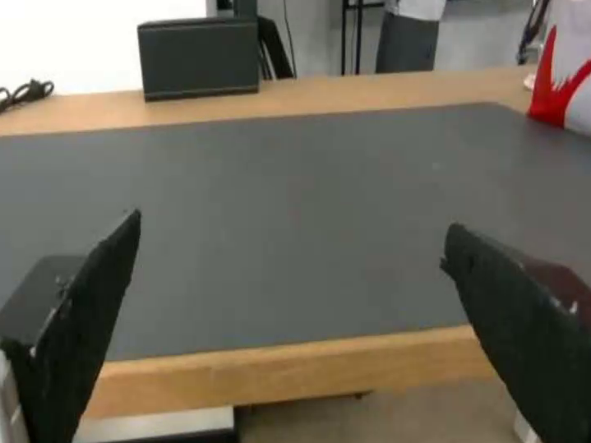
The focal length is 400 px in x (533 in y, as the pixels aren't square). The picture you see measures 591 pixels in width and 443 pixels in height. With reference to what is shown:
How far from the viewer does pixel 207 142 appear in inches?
18.73

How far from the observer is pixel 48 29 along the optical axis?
2.407 feet

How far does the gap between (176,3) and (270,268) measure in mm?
628

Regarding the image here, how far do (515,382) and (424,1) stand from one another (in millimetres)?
2366

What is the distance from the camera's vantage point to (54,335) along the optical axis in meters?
0.081

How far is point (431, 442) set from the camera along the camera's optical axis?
118.4cm

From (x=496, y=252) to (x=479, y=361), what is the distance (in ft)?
0.489

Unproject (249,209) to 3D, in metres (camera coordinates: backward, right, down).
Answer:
(-0.345, -0.041, -0.007)

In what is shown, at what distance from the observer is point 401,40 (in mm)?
2258

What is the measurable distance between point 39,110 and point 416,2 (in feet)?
6.597

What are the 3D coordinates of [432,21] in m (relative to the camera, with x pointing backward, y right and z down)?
(-2.240, 0.729, -0.804)

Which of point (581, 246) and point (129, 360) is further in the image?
point (581, 246)

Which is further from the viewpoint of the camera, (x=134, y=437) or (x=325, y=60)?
(x=325, y=60)

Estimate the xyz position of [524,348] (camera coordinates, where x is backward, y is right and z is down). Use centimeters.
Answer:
(-10.0, 5.5, 2.3)

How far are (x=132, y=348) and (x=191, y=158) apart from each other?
0.811 feet

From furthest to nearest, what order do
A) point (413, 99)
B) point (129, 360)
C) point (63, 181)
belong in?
point (413, 99) → point (63, 181) → point (129, 360)

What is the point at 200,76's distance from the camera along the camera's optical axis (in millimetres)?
682

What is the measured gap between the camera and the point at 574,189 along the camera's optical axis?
0.375 meters

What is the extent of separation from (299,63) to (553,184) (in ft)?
9.097

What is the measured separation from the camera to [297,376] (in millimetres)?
226

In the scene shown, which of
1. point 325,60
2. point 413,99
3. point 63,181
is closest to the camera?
point 63,181

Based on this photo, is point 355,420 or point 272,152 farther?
point 355,420

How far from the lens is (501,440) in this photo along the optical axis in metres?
1.193
